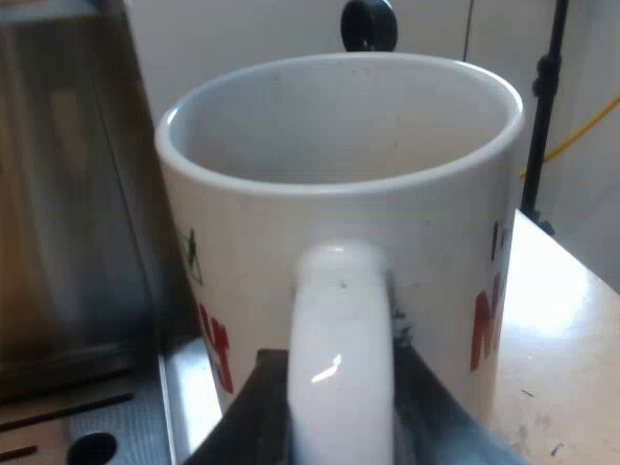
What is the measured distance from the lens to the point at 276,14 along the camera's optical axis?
3.831 feet

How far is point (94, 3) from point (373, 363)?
0.622ft

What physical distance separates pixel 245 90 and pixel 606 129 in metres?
1.251

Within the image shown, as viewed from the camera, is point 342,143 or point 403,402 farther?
point 342,143

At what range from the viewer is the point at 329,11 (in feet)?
3.967

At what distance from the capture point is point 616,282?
1317 mm

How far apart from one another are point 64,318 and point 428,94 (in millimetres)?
194

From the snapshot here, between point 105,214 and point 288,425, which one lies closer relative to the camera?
point 288,425

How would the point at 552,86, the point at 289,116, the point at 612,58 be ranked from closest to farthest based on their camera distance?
the point at 289,116 → the point at 552,86 → the point at 612,58

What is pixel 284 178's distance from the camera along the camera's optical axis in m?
0.195

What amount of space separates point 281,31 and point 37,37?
1.011 metres

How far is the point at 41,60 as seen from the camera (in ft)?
0.755

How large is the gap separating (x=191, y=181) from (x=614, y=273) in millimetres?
1361

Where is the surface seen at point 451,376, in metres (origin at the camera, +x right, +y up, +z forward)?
(0.035, -0.035, 0.154)

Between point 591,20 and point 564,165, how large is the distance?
1.017 feet

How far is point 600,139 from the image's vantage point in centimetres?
128.0

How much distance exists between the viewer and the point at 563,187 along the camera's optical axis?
1428mm

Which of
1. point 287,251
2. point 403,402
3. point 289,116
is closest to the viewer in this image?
point 403,402

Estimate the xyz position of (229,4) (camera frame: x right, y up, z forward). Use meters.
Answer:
(-0.139, 0.393, 1.122)

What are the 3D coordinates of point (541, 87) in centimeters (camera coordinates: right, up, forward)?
(34.5, 21.7, 95.5)

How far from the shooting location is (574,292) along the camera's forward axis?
16.42 inches

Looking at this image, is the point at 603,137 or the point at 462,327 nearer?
the point at 462,327

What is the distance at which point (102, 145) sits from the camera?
0.254 meters
